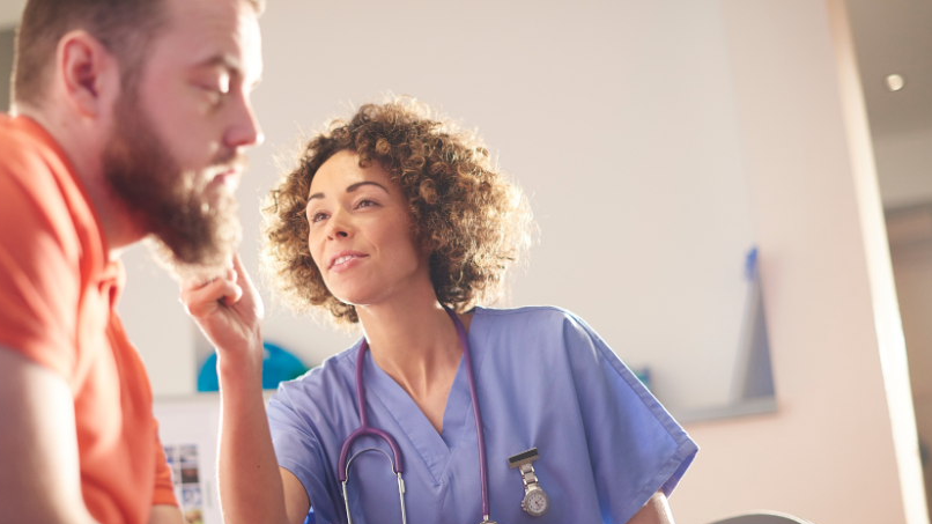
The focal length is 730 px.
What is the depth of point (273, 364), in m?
2.227
